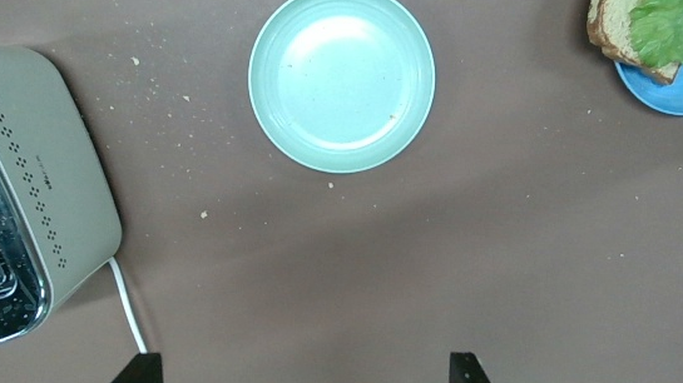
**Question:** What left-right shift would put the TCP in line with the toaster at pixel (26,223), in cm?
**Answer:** Should be 24 centimetres to the left.

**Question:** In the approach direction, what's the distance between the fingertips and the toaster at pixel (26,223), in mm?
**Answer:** Roughly 222 millimetres.

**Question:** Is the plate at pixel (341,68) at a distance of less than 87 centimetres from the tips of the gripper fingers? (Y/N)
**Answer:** Y

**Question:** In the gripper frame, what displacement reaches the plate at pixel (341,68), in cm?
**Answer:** The gripper should go 1 centimetre to the right, 15 centimetres up and 38 centimetres forward.

